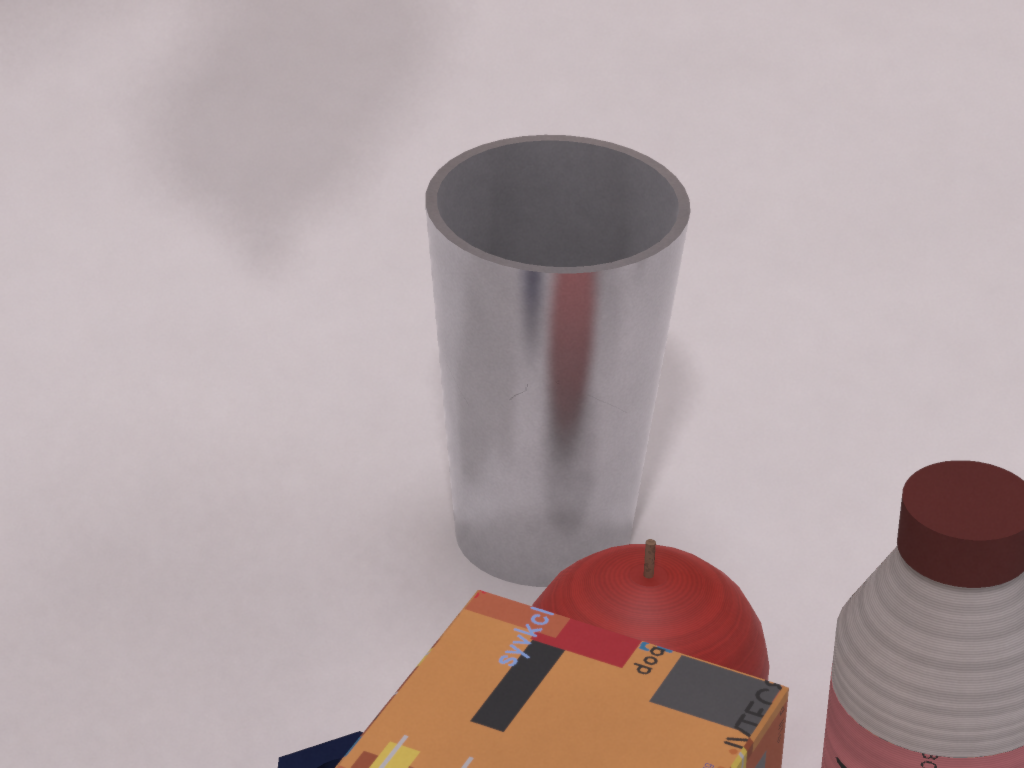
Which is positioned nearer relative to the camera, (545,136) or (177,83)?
(545,136)

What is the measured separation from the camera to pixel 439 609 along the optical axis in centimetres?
96.7

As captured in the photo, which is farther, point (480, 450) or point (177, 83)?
point (177, 83)

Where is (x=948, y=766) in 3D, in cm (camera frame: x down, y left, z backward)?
(8.5, -9.7, -80.7)

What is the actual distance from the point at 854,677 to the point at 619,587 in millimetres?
91

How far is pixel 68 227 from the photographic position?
1120 millimetres

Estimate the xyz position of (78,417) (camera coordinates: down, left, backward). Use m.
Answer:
(0.010, 0.124, -1.036)

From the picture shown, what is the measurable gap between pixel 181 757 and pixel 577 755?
0.27 m

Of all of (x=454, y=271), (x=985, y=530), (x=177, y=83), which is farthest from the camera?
(x=177, y=83)

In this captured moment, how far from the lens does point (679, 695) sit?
2.233 feet

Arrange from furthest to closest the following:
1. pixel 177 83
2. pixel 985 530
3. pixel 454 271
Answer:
pixel 177 83 → pixel 454 271 → pixel 985 530

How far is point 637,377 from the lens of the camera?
0.94m

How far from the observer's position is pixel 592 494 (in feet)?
3.15

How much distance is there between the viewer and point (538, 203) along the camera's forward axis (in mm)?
971

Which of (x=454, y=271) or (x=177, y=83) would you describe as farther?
(x=177, y=83)

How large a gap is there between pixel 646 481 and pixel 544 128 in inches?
7.76

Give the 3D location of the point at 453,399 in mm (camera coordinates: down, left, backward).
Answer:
(4, 15, -955)

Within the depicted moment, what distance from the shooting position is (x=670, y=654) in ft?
2.27

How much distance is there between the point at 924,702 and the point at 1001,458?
0.24 metres

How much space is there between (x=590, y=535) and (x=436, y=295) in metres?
0.08

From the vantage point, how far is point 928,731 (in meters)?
0.80

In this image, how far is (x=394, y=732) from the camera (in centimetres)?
66.9

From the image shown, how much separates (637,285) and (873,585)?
0.14 m
